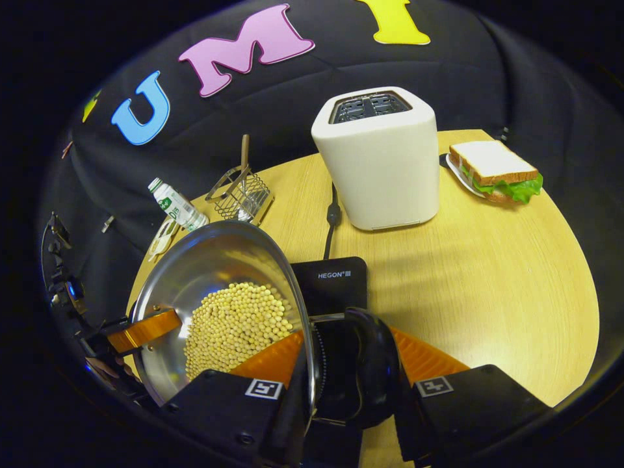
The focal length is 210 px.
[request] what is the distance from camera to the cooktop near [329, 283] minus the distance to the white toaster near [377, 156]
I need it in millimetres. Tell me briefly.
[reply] Something like 27 millimeters.
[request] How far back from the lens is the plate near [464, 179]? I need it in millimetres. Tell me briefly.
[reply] About 243 millimeters.
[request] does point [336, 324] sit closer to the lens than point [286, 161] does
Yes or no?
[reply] Yes.
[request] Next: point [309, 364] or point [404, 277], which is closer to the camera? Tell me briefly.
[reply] Point [309, 364], I think.
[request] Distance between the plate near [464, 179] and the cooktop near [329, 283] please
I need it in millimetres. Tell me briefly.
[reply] Roughly 264 millimeters in a straight line.
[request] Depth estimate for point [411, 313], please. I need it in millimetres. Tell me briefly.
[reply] 187 millimeters, roughly.
